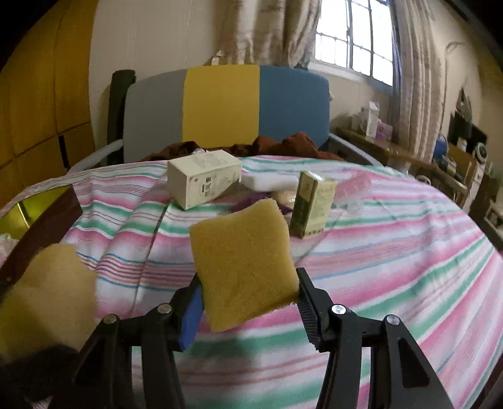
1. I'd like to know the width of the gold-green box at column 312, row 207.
42 mm
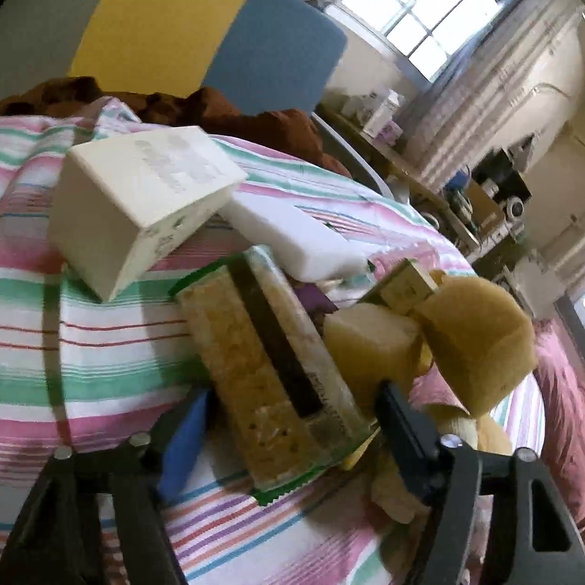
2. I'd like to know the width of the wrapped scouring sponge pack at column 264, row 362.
47 mm
